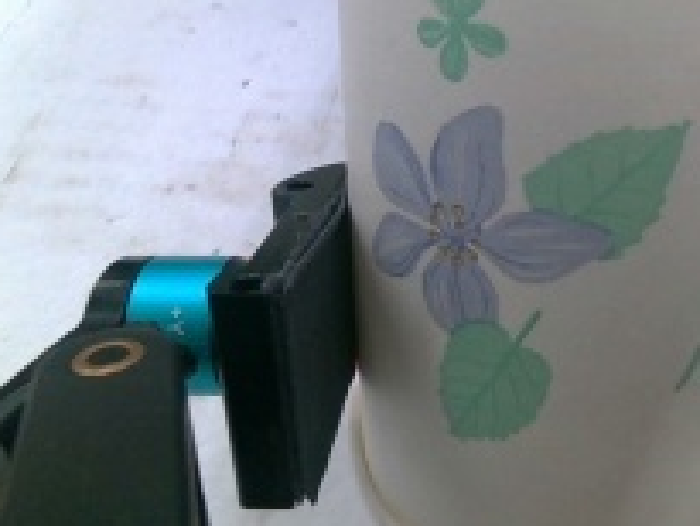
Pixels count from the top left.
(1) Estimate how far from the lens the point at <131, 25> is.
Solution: 0.30 m
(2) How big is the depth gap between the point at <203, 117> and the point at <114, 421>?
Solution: 0.20 m
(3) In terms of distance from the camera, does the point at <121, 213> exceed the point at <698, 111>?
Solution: yes
